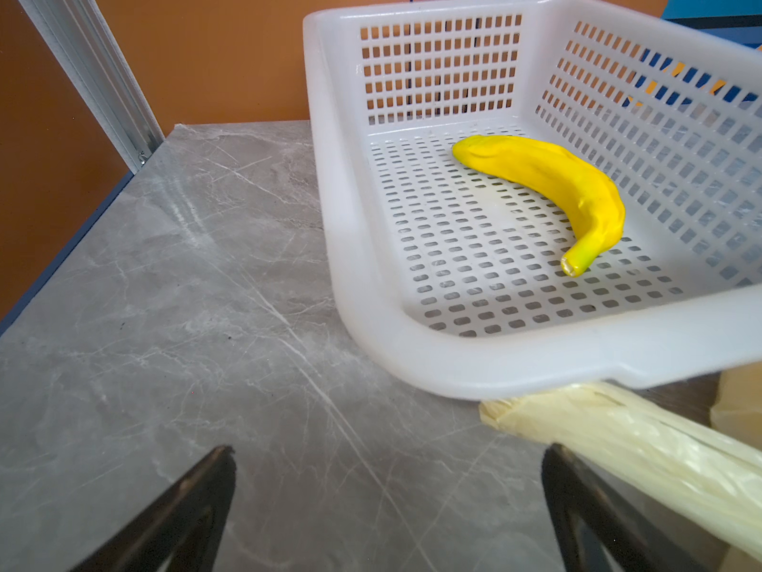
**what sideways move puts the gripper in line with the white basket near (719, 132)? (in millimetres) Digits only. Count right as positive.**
+205

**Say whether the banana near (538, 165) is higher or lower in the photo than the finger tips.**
Higher

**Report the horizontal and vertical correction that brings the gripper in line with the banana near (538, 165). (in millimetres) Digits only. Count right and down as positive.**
[+119, -49]

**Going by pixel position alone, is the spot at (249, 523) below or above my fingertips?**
Below

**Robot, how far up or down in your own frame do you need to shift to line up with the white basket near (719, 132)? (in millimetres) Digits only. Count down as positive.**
-75

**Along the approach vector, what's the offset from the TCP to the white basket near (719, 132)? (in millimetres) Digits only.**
154

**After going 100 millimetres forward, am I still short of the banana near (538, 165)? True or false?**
True

